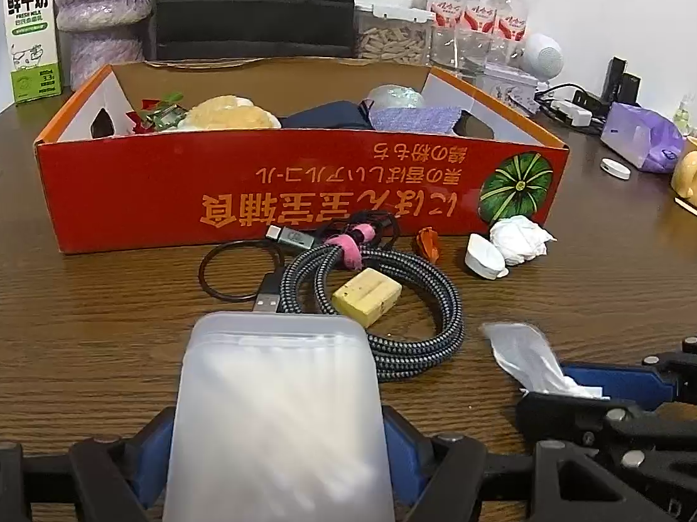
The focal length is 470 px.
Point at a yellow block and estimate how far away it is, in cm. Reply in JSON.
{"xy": [366, 293], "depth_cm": 22.5}
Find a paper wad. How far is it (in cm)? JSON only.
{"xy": [520, 239], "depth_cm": 26.8}
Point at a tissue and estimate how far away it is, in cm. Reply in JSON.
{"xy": [523, 352], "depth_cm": 18.8}
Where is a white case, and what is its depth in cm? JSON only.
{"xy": [485, 261], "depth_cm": 25.5}
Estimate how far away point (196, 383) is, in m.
0.138
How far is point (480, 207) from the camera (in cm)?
28.3
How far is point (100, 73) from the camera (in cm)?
34.8
